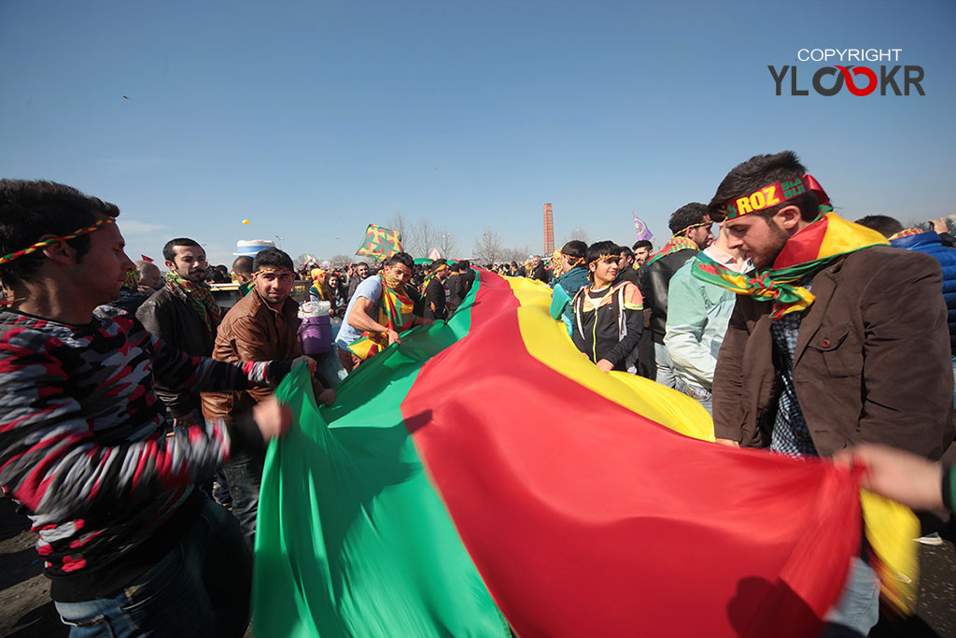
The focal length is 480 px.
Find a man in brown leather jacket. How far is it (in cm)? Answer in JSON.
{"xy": [257, 343], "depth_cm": 182.6}
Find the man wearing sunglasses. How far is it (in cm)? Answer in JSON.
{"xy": [606, 311], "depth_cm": 263.1}
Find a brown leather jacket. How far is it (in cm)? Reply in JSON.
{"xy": [252, 346], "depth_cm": 181.2}
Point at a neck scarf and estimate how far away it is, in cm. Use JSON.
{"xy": [793, 264], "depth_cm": 125.0}
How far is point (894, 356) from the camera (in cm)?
109.4
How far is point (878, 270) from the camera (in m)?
1.12
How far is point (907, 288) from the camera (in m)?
1.08
